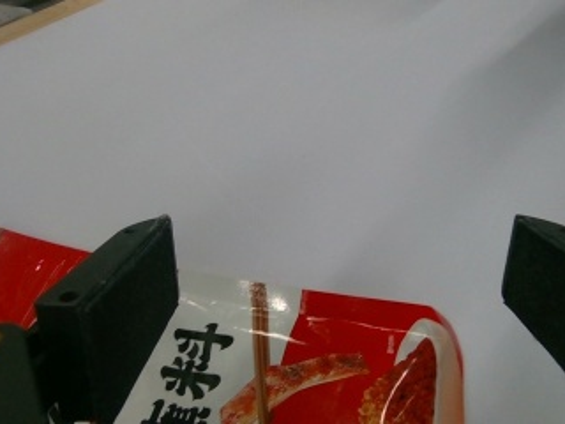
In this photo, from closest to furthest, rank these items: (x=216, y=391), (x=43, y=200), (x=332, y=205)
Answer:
(x=216, y=391)
(x=332, y=205)
(x=43, y=200)

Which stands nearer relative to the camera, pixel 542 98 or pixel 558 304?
pixel 558 304

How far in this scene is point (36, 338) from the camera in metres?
0.07

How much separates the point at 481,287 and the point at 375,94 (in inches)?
5.36

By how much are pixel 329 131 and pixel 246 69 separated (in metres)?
0.09

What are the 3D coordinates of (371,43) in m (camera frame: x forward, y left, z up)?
(0.275, -0.065, 0.122)

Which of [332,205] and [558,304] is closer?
[558,304]

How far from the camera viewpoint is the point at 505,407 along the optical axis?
5.19 inches

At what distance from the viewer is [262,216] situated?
7.63 inches

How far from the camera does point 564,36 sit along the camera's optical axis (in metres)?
0.26

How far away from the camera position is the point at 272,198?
0.20m

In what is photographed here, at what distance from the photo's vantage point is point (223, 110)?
246mm

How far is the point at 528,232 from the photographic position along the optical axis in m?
0.09

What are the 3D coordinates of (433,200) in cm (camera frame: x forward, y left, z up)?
(18.8, -7.5, 0.6)

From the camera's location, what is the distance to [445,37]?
26.9 cm

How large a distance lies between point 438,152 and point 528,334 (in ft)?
0.33

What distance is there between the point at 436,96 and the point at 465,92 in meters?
0.02

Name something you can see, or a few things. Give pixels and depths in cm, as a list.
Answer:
- red packet (339, 371): 13.1 cm
